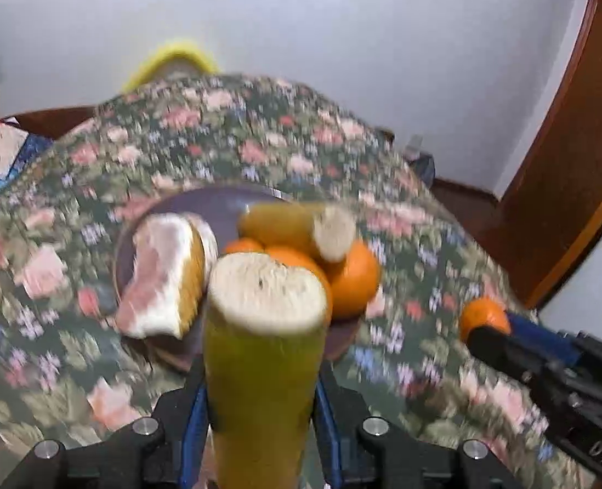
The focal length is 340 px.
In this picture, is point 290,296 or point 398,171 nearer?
point 290,296

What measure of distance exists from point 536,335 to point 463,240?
0.898 feet

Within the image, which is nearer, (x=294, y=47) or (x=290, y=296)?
(x=290, y=296)

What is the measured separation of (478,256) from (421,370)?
0.763 feet

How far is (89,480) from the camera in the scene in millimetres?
51

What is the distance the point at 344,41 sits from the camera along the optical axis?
1.326 meters

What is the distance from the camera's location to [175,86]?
567mm

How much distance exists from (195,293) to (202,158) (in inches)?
11.59

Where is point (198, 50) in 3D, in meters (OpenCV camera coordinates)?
(-0.404, -0.833, 1.211)

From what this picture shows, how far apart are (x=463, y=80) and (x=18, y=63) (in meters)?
2.184

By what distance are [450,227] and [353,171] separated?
0.168 meters

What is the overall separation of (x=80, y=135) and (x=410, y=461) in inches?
24.54

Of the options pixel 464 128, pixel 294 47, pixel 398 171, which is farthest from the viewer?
pixel 464 128

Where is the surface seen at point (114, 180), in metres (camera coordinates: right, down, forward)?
(-0.194, -0.072, 0.314)

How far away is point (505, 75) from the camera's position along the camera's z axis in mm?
1536

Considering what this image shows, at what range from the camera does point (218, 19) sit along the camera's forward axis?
1139 mm

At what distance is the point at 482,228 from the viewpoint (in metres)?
1.877

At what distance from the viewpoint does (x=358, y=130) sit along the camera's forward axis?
644 mm

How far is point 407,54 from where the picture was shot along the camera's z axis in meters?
1.408

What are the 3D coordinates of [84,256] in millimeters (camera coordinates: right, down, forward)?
(-167, 6, 224)

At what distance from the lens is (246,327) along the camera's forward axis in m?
0.074

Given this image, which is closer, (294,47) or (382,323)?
(382,323)

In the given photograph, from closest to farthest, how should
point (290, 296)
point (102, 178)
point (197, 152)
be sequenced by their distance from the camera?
point (290, 296) < point (102, 178) < point (197, 152)
